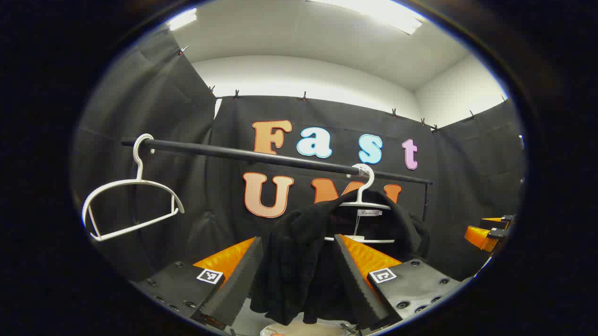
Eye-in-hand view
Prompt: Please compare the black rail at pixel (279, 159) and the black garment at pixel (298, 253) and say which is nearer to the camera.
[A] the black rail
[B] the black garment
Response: A

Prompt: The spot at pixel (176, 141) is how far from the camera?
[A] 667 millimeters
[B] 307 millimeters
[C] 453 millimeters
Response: A

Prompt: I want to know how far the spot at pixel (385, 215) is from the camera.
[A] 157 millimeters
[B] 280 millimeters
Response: B

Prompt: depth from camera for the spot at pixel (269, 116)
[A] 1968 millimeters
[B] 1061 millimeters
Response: B

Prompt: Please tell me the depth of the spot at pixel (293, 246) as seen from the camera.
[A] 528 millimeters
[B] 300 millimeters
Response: B

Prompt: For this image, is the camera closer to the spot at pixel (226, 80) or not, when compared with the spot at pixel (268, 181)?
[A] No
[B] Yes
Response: A

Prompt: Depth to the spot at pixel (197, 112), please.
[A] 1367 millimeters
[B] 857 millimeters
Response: B

